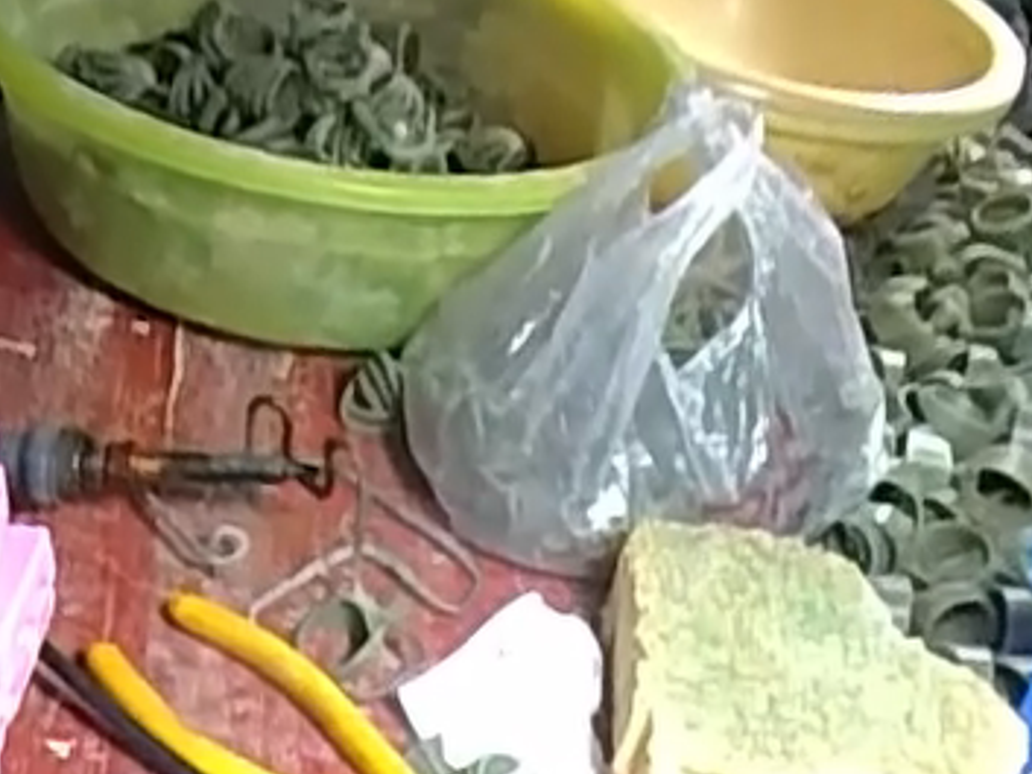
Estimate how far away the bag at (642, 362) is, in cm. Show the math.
Edge pixels: (399, 377), (879, 377)
Physical span ≈ 14.5 cm
Span in the image = 879 − 399 = 480 px
Focal length ≈ 1690 px
Distance from the camera = focal length × physical span ÷ span in the image = 1690 × 14.5 ÷ 480 = 51.1 cm
